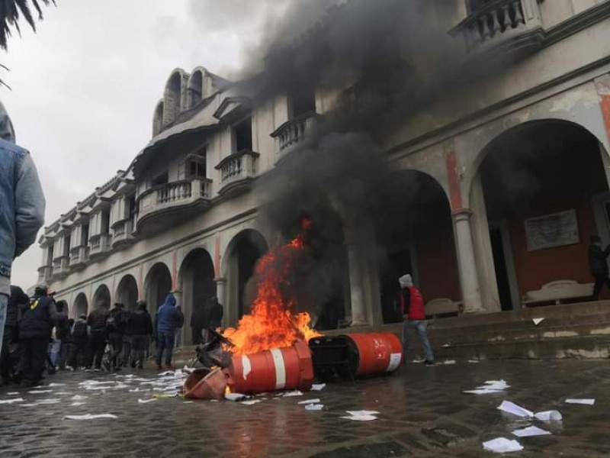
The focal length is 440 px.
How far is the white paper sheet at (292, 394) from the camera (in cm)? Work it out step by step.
Opposite edges: (282, 395), (303, 393)
Real size ≈ 28.5 cm
Apparent size = sqrt((303 - 282)^2 + (395 - 393)^2) = 21 px
Distance from the camera = focal length * real size / apparent size = 440 * 28.5 / 21 = 597.1 cm
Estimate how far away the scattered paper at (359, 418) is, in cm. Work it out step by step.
Opposite edges: (341, 418), (377, 417)
Real size ≈ 31.2 cm
Apparent size = sqrt((377 - 341)^2 + (418 - 417)^2) = 36 px
Distance from the camera = focal length * real size / apparent size = 440 * 31.2 / 36 = 381.3 cm
